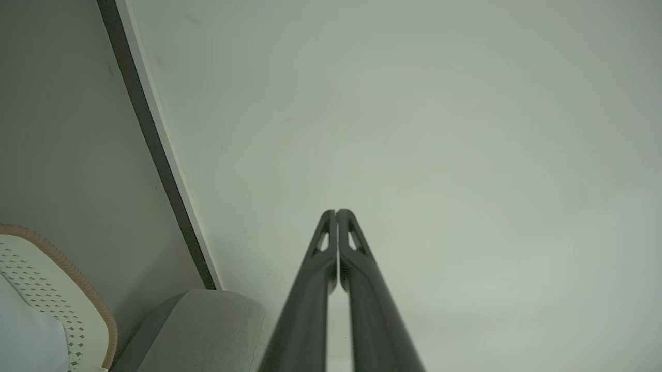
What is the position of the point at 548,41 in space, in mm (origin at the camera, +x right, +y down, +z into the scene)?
(448, -322, 496)

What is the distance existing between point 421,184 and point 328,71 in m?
0.38

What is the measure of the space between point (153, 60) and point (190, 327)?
0.61 metres

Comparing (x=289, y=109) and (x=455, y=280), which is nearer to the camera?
(x=289, y=109)

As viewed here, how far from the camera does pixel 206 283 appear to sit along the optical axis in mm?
932

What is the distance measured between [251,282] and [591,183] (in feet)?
3.62

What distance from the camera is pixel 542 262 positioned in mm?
810

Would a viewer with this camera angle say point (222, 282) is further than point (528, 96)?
Yes

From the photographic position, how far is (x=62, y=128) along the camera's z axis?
1.440 ft

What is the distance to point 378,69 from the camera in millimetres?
543

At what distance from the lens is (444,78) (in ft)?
1.80

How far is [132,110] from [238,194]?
32.2 cm

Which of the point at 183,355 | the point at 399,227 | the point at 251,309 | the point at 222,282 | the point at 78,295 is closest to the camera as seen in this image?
the point at 78,295

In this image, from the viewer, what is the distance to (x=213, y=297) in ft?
2.15

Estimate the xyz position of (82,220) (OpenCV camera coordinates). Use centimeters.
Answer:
(-50.2, 4.7, 48.5)

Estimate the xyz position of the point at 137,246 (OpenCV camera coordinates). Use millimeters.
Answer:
(-496, 128, 630)

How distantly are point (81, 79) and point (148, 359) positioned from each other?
588 millimetres

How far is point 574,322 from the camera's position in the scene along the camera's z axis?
987 mm

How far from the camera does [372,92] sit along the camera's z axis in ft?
1.87

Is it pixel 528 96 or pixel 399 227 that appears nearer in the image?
pixel 528 96

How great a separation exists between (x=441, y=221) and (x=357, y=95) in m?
0.45

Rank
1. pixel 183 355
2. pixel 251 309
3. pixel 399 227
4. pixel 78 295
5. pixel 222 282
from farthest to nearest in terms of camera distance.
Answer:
pixel 222 282
pixel 399 227
pixel 251 309
pixel 183 355
pixel 78 295

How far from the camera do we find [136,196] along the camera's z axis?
626 millimetres
